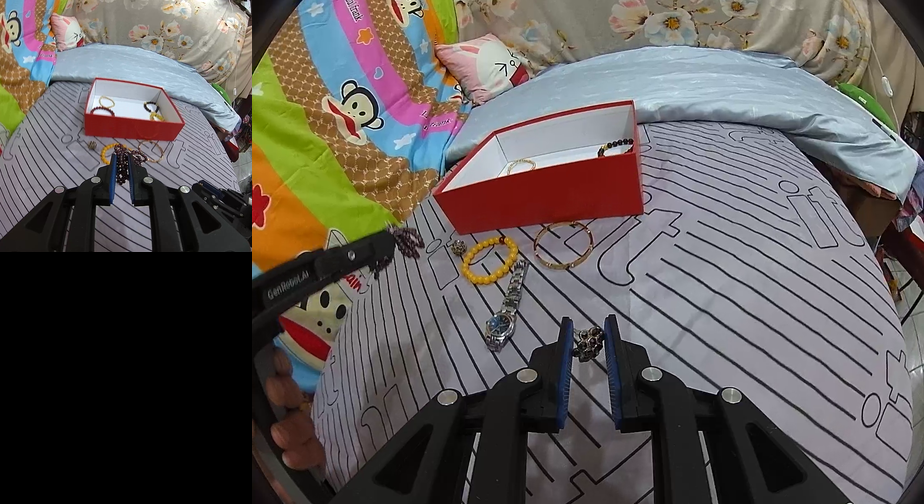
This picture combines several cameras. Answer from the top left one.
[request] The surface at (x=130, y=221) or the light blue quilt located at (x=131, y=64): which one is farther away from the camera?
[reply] The light blue quilt located at (x=131, y=64) is more distant.
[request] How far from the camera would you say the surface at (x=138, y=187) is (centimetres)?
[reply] Around 7.2 cm.
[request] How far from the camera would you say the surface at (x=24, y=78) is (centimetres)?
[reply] About 28.4 cm.
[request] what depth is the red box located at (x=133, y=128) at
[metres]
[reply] The camera is 0.251 m from the red box located at (x=133, y=128).
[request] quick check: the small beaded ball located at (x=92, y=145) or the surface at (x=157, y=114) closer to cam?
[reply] The closer one is the small beaded ball located at (x=92, y=145).
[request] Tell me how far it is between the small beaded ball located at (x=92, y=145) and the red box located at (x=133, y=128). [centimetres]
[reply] They're about 9.4 cm apart.
